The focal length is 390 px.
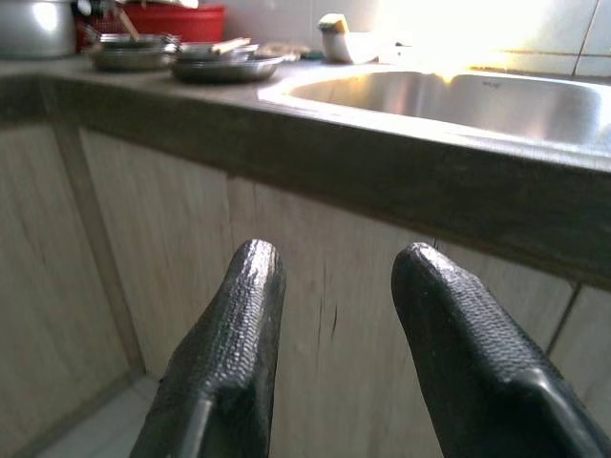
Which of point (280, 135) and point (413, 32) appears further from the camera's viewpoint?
point (413, 32)

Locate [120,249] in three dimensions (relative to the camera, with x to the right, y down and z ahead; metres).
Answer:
(-0.379, 0.051, 0.797)

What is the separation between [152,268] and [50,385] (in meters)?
0.372

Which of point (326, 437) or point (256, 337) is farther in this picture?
point (326, 437)

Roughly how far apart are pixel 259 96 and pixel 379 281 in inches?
9.49

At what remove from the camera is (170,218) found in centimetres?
61.5

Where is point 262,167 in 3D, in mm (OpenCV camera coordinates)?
(-46, -62, 420)

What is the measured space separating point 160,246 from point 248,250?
0.637 metres

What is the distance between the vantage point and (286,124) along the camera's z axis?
1.225 ft

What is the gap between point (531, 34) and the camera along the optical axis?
0.665 meters

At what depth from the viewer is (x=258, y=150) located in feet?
1.351

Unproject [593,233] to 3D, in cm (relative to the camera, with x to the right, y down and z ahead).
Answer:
(19.0, 0.6, 25.5)

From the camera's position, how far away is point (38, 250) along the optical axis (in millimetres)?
730

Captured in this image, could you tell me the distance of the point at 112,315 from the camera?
0.889 metres

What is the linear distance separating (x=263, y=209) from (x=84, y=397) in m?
0.758

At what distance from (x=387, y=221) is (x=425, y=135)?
0.091m

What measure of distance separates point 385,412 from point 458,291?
1.541ft

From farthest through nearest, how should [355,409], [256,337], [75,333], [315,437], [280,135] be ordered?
[75,333]
[315,437]
[355,409]
[280,135]
[256,337]

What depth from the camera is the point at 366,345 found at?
1.483ft

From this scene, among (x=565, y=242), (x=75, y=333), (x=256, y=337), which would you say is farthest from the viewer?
(x=75, y=333)

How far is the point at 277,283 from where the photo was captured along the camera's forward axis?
0.085 m

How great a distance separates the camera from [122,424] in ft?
2.951

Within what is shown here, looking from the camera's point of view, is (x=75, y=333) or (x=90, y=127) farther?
(x=75, y=333)
